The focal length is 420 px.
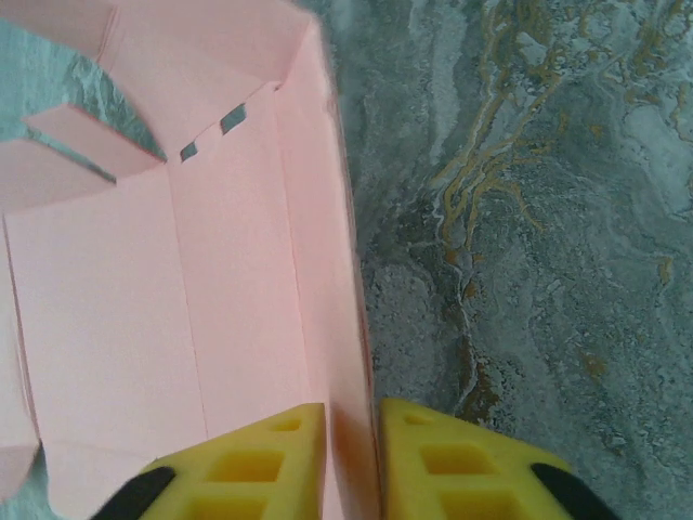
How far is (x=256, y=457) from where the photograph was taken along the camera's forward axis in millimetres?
72

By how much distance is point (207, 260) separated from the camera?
167 millimetres

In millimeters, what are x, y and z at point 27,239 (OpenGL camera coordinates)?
(-187, 12, -245)

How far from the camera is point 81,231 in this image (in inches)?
8.80

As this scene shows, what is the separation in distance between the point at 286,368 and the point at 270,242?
0.04m

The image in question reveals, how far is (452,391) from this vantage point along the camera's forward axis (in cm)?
16.1

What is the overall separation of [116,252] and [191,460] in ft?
0.57

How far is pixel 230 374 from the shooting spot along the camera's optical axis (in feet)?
0.53

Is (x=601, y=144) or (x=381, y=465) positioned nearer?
(x=381, y=465)

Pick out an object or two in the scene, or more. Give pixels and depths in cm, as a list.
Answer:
- upright pink wall (325,271): 9.2 cm

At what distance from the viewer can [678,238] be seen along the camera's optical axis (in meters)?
0.14

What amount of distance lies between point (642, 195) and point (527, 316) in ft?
0.18

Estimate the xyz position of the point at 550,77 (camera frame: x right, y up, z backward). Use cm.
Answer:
(7.8, 7.1, -16.2)

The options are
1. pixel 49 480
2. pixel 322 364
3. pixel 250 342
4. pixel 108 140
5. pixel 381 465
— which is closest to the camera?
pixel 381 465

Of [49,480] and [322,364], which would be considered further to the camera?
[49,480]

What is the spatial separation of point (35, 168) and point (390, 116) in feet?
0.56

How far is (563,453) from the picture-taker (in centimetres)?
14.3

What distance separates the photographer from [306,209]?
101mm
